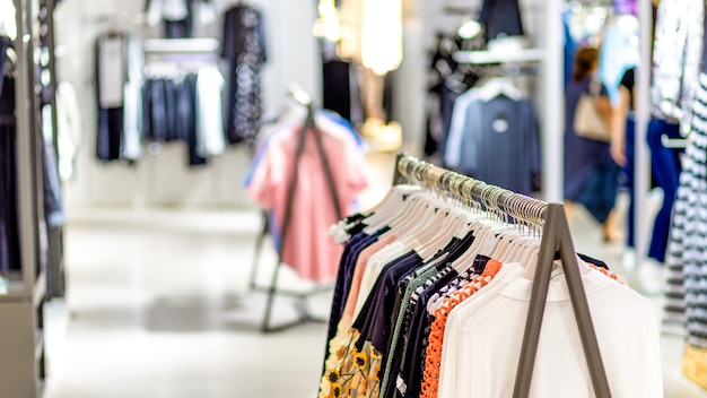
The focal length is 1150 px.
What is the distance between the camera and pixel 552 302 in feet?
7.68

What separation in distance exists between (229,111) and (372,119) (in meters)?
11.6

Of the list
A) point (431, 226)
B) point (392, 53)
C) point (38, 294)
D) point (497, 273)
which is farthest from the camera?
point (392, 53)

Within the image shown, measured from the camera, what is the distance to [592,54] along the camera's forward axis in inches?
340

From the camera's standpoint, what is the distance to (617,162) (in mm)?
8633

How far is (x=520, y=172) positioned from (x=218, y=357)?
3.45 meters

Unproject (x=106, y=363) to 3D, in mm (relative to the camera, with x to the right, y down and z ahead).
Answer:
(-1152, 767, 5352)

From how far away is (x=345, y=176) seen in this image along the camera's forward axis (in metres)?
5.93

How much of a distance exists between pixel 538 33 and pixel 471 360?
659 centimetres

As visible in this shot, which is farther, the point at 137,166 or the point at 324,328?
the point at 137,166

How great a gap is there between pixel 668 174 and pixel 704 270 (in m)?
1.23

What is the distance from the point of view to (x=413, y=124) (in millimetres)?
19203

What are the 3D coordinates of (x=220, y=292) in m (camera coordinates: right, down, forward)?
(-0.82, 0.58, 7.11)

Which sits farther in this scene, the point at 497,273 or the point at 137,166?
the point at 137,166

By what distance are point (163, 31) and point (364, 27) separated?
9141mm

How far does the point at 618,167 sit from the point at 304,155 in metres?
3.80

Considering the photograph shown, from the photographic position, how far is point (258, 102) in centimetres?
1116

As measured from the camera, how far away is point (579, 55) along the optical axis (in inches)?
341

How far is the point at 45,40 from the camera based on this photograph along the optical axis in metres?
5.90

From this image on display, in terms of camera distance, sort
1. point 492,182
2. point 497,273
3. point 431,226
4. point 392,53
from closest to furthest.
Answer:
point 497,273 → point 431,226 → point 492,182 → point 392,53

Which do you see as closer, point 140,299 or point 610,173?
point 140,299

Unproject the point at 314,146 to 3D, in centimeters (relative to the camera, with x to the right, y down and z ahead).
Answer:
(-20, -27, 593)

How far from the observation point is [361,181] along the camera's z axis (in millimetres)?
5941
